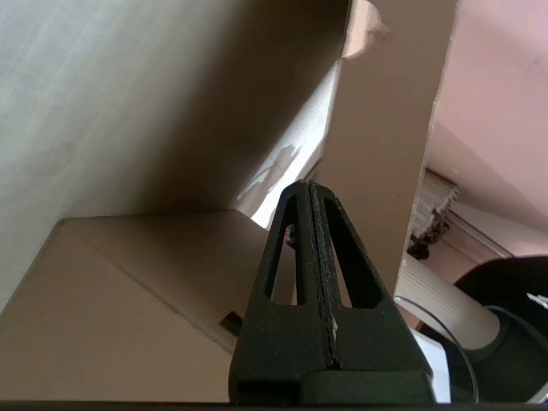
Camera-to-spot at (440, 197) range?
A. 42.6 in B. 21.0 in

A

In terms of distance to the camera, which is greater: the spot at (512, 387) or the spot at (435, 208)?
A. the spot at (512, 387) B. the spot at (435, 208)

B

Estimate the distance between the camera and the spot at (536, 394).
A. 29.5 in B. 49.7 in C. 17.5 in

A

